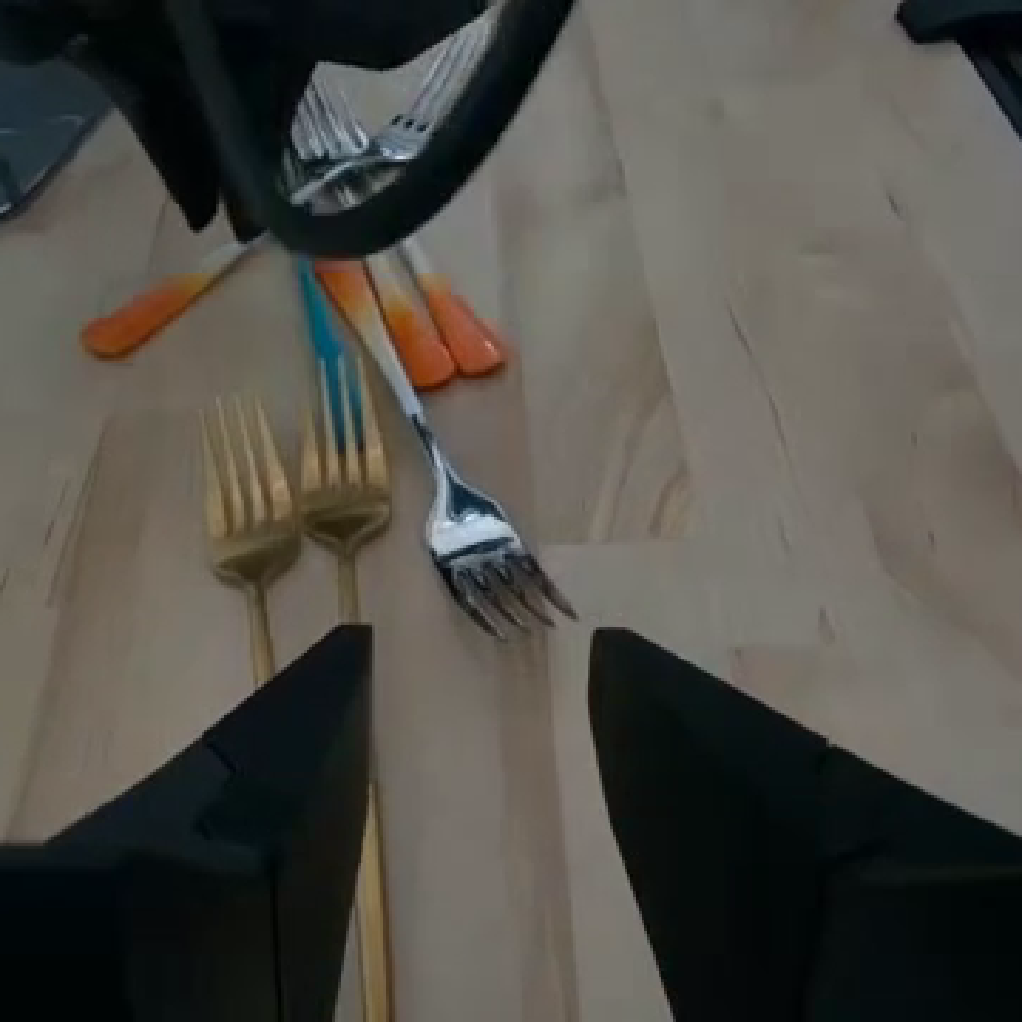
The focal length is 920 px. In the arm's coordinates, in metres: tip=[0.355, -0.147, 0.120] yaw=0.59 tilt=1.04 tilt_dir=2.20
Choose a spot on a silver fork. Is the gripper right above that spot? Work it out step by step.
Silver fork: at (478, 557)
Going straight down, the gripper lands at: (497, 954)
Gap right in the picture ~ 0.000 m
Gap up in the picture ~ 0.103 m
Picture right, in the arm's axes = (cos(yaw), sin(yaw)) = (cos(0.59), sin(0.59)) = (0.831, 0.556)
Picture up, in the arm's axes = (-sin(yaw), cos(yaw)) = (-0.556, 0.831)
Move = gap right * picture right + gap up * picture up = 0.000 * (0.831, 0.556) + 0.103 * (-0.556, 0.831) = (-0.057, 0.086) m
Target = tip + move = (0.355, -0.147) + (-0.057, 0.086) = (0.298, -0.061) m
Distance to move = sqrt((-0.057)**2 + 0.086**2) = 0.103 m
Lined up (within 0.02 m)? 0.103 >= 0.02, so no
